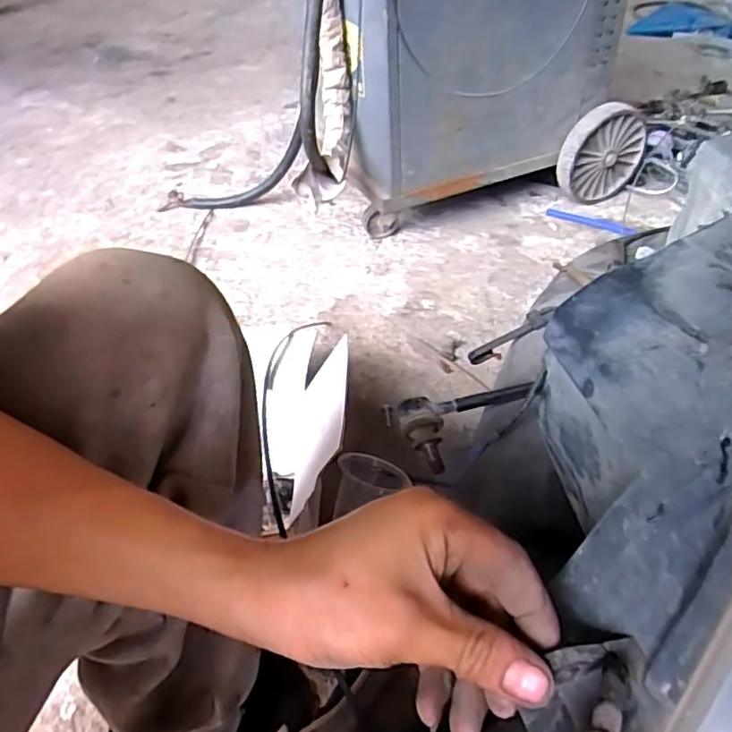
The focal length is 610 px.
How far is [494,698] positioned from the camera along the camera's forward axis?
0.822ft

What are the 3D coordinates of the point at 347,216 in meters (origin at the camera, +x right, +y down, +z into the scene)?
(-0.039, -0.320, 1.313)

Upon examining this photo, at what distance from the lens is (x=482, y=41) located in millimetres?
971

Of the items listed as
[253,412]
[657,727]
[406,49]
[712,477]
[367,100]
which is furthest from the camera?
[367,100]

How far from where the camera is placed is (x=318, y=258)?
1.220 m

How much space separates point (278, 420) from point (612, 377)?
411mm

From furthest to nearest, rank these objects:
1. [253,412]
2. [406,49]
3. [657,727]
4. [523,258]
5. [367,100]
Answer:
[523,258] → [367,100] → [406,49] → [253,412] → [657,727]

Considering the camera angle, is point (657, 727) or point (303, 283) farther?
point (303, 283)

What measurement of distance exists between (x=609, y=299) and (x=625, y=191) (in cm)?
107.7

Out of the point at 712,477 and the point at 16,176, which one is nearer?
the point at 712,477

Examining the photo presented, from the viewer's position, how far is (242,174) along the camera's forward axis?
153.2cm

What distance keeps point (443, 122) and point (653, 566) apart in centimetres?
92.4

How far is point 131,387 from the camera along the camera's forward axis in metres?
0.327

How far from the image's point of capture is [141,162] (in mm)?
1642

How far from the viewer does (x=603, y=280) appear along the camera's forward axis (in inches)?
13.92

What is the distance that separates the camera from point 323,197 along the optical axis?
3.546 feet

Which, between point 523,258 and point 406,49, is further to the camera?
point 523,258

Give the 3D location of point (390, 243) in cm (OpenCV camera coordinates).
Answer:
(4.9, -24.5, 123.4)

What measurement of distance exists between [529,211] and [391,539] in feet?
3.800

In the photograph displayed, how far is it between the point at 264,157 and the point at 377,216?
56.5 centimetres

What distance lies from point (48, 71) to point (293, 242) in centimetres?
164.5

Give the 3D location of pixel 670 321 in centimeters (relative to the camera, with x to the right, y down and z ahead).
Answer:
(15.6, -2.3, 31.6)

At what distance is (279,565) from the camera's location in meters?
0.245
